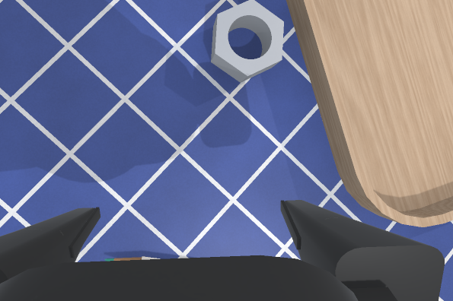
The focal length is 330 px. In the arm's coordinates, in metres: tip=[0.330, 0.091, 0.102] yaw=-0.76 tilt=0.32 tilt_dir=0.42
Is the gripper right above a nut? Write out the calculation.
Nut: pixel (256, 23)
Going straight down, the gripper lands at: (186, 190)
Error right in the picture ≈ 0.037 m
Error up in the picture ≈ 0.082 m
Picture right, in the arm's axes = (cos(yaw), sin(yaw)) = (cos(-0.76), sin(-0.76)) = (0.725, -0.689)
Picture up, in the arm's axes = (-sin(yaw), cos(yaw)) = (0.689, 0.725)
Move = error right × picture right + error up × picture up = 0.037 × (0.725, -0.689) + 0.082 × (0.689, 0.725) = (0.083, 0.034) m
Target = tip + move = (0.330, 0.091) + (0.083, 0.034) = (0.413, 0.125) m
Length of the move = √(0.083² + 0.034²) = 0.090 m
Lined up (within 0.02 m)? 0.090 ≥ 0.02, so no
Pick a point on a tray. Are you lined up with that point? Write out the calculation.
Tray: pixel (397, 59)
Going straight down, the gripper lands at: (186, 190)
Error right in the picture ≈ 0.117 m
Error up in the picture ≈ 0.066 m
Picture right, in the arm's axes = (cos(yaw), sin(yaw)) = (cos(-0.76), sin(-0.76)) = (0.725, -0.689)
Picture up, in the arm's axes = (-sin(yaw), cos(yaw)) = (0.689, 0.725)
Move = error right × picture right + error up × picture up = 0.117 × (0.725, -0.689) + 0.066 × (0.689, 0.725) = (0.130, -0.033) m
Target = tip + move = (0.330, 0.091) + (0.130, -0.033) = (0.460, 0.058) m
Length of the move = √(0.130² + (-0.033)²) = 0.134 m
Lined up (within 0.02 m)? 0.134 ≥ 0.02, so no
